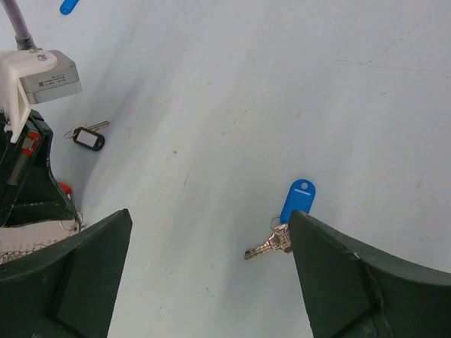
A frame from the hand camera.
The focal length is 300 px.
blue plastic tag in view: yes
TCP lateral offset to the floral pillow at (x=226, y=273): not in frame
